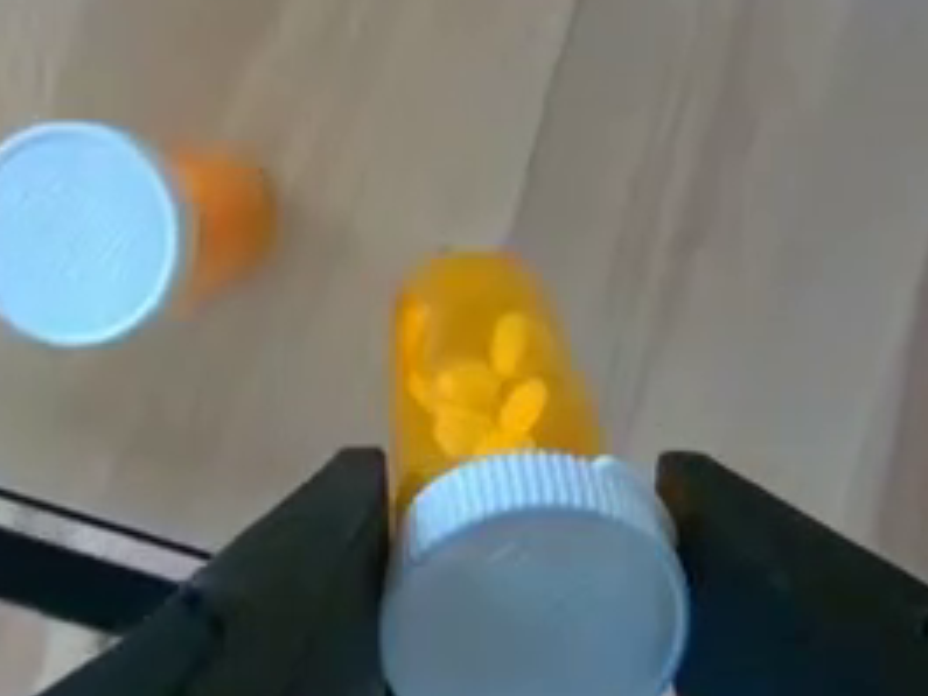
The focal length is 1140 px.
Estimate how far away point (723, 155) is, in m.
0.328
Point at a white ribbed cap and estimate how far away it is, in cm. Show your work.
Location: (75, 211)
Edges: (77, 124), (77, 344)
Apparent size = 344 − 124 = 220 px
Physical size ≈ 2.6 cm
Depth = focal length × physical size / apparent size = 1140 × 2.6 / 220 = 13.5 cm
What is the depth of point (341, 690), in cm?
7.4
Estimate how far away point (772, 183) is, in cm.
32.8
